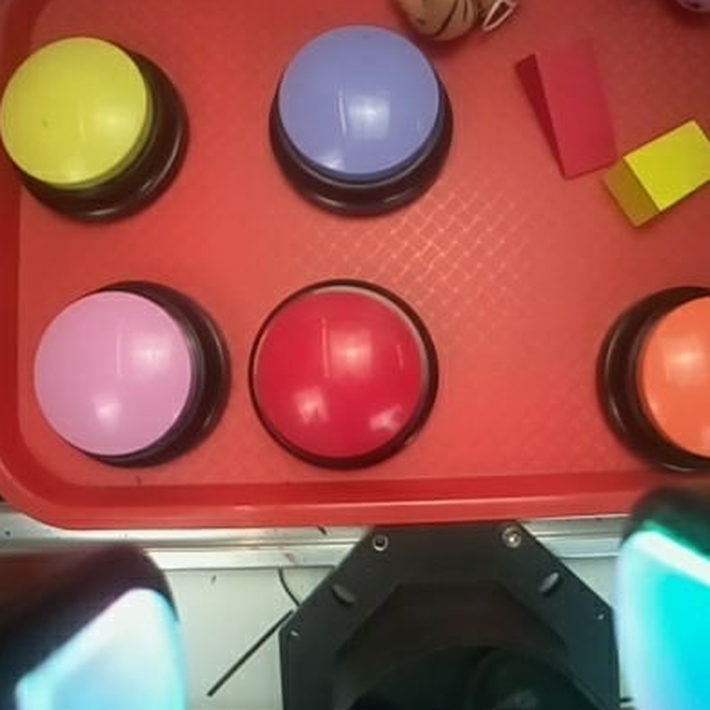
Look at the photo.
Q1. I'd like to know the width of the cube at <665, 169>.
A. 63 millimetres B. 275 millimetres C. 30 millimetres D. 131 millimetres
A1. C

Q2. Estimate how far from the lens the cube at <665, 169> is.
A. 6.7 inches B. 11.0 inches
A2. B

